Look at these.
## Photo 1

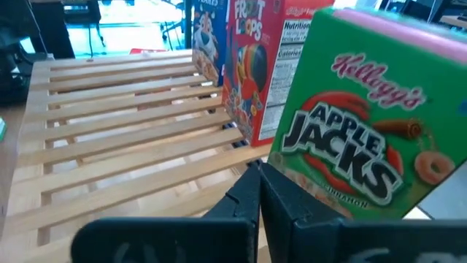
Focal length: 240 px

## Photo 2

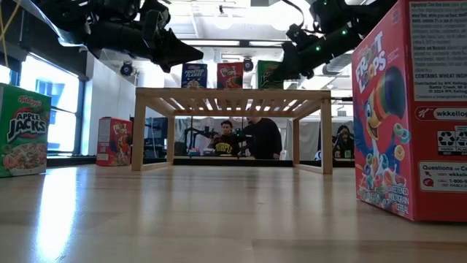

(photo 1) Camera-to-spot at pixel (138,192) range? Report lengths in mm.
around 158 mm
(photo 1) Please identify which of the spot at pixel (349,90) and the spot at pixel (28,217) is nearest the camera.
the spot at pixel (349,90)
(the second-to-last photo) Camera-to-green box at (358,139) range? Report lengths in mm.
around 95 mm
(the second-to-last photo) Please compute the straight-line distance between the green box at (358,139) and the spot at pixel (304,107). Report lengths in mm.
around 30 mm
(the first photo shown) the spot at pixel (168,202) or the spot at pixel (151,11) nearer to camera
the spot at pixel (168,202)
